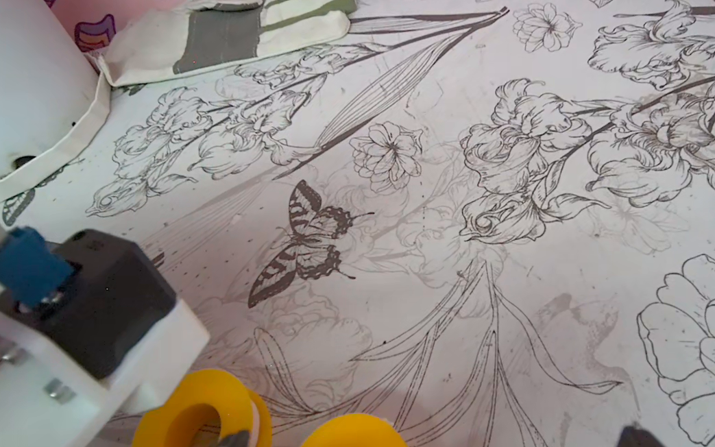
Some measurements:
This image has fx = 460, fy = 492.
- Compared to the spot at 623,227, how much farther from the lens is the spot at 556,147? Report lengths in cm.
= 4.4
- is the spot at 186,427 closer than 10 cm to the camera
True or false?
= False
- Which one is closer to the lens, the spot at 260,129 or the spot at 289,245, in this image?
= spot at 289,245
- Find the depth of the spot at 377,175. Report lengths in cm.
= 32.9
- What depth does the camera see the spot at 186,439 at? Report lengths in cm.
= 25.6
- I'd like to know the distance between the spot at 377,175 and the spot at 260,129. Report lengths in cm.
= 11.5
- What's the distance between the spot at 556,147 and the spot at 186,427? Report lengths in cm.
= 26.7
